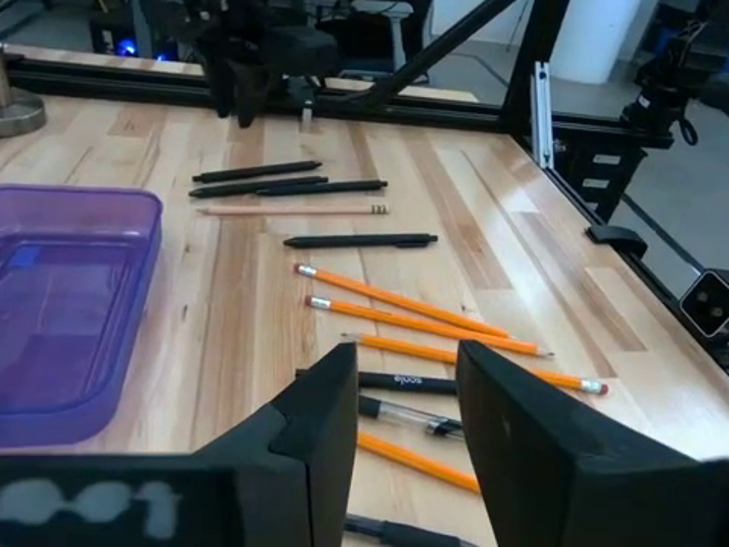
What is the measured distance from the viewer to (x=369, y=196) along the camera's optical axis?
20.65 inches

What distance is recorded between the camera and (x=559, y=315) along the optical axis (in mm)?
410

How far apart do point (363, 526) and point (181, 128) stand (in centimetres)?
50.9

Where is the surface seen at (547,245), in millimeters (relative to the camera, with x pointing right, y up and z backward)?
(185, 28, -497)

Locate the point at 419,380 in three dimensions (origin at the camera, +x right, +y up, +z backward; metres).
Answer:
(0.036, -0.070, -0.319)

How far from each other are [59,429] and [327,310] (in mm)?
185

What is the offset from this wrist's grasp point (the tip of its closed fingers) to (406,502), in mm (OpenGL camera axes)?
(11, -102, -151)

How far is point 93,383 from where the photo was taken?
0.286 m

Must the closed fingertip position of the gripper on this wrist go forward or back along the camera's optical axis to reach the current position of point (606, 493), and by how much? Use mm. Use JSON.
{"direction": "back", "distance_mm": 56}

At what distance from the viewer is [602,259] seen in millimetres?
494

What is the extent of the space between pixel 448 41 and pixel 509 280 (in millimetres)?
374

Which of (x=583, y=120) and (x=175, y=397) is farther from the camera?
(x=583, y=120)

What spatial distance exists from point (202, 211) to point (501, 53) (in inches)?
152.18

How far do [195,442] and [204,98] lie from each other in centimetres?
51.0

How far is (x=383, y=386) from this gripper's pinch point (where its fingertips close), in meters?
0.214

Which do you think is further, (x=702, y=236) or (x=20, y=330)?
(x=702, y=236)

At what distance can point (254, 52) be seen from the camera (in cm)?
41.6

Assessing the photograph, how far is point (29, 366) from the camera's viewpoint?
289mm

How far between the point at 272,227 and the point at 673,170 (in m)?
3.298

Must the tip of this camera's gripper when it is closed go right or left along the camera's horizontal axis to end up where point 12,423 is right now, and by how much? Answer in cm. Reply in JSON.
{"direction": "left", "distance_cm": 18.0}

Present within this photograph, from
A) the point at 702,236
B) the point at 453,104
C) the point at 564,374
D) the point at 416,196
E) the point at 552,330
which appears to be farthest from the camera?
the point at 702,236

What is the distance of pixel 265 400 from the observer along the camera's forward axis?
299mm

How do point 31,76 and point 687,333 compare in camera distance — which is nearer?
point 687,333

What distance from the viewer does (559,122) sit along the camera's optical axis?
75.0cm

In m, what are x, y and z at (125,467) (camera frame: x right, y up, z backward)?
(-0.017, -0.014, -0.035)

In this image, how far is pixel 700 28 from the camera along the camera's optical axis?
68.5cm

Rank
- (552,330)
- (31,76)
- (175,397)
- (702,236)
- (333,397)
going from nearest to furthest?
1. (333,397)
2. (175,397)
3. (552,330)
4. (31,76)
5. (702,236)
